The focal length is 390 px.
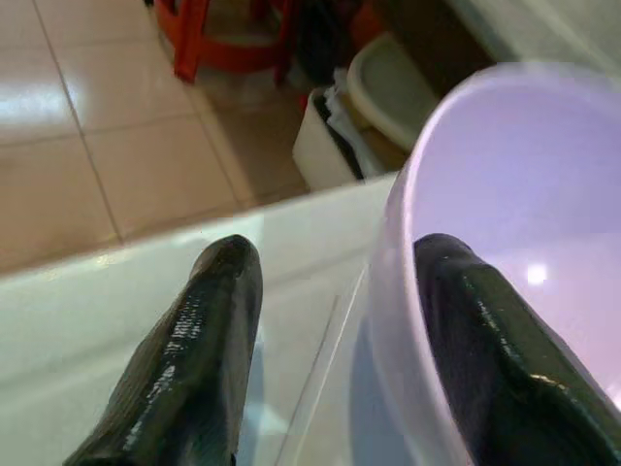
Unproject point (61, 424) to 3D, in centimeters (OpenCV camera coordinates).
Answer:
(-6.2, 5.0, 9.7)

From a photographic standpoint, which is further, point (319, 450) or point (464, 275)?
point (319, 450)

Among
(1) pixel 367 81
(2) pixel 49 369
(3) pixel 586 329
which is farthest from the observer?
(1) pixel 367 81

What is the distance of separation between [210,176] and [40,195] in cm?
35.6

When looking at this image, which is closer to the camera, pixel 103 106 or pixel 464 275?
pixel 464 275

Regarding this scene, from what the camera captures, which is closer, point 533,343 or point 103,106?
point 533,343

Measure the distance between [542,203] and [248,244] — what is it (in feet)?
0.389

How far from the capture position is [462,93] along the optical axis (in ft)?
0.324

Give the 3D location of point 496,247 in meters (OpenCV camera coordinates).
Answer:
(0.073, 0.008, 0.152)

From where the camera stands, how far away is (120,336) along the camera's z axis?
109mm

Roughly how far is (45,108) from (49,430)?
40.63 inches

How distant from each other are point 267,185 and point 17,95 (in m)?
0.606

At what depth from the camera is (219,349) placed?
6.2cm

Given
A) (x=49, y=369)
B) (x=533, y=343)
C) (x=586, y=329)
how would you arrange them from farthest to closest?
(x=586, y=329), (x=49, y=369), (x=533, y=343)

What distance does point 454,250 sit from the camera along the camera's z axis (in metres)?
0.082

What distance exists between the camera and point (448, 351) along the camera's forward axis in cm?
7.3

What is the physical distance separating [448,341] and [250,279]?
0.141 feet

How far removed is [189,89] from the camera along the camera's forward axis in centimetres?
104.5

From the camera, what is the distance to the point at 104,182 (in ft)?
2.867

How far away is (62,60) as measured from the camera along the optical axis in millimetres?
981

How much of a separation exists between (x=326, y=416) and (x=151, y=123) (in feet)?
3.239

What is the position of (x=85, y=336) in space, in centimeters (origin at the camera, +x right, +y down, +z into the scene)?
(-6.1, 3.0, 10.7)

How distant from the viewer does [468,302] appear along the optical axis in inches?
2.71
